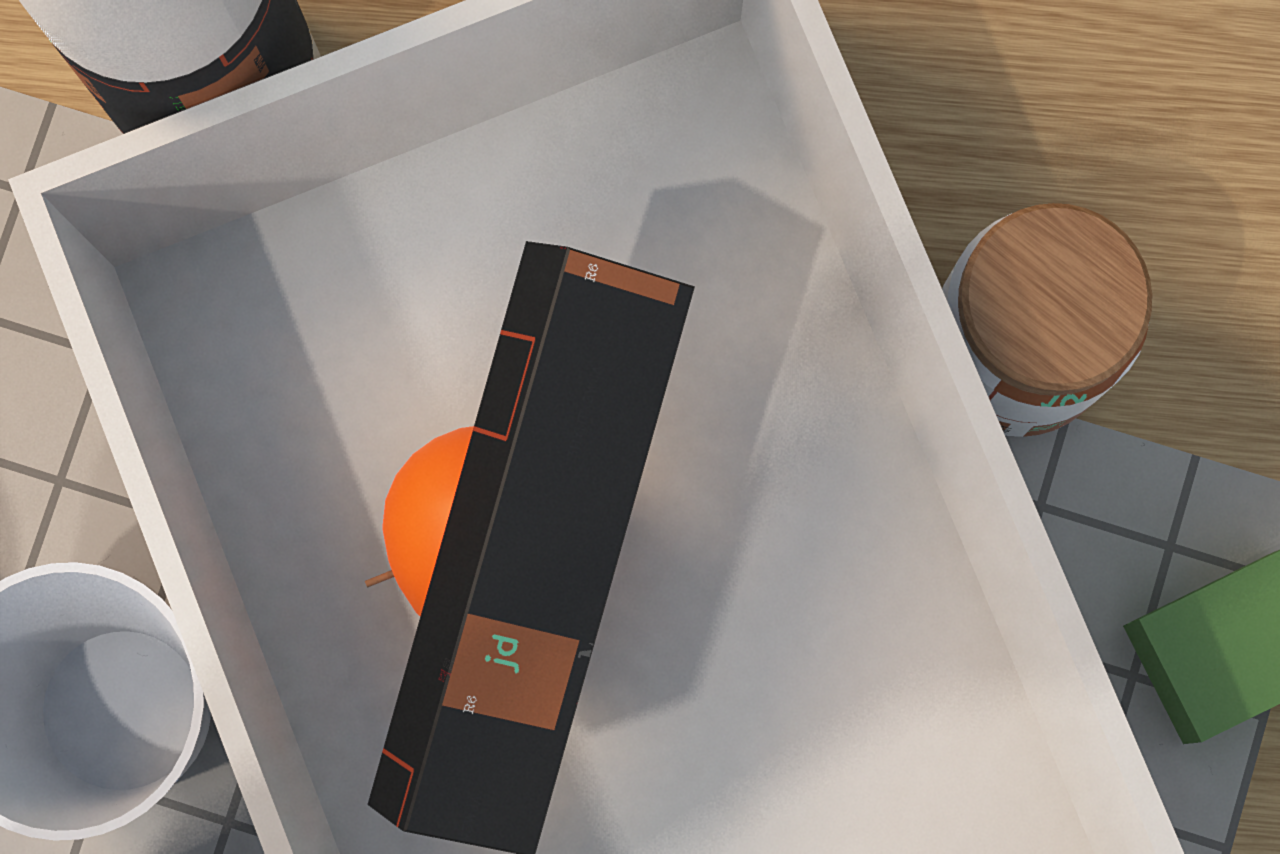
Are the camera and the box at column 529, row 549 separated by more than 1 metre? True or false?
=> False
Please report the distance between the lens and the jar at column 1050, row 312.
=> About 0.852 metres
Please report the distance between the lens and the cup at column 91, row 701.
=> About 0.928 metres
